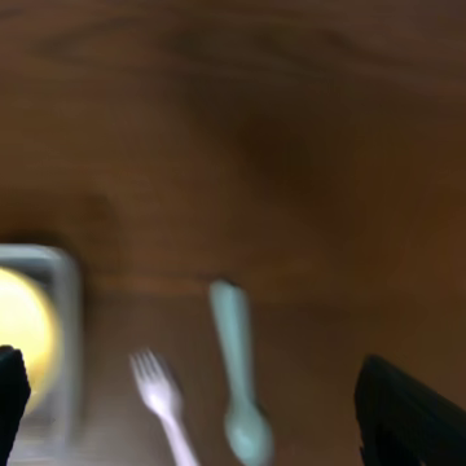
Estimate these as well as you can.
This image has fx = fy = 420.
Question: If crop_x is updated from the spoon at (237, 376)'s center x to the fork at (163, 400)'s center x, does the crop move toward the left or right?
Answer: left

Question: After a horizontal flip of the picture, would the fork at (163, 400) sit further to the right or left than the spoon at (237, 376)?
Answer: right

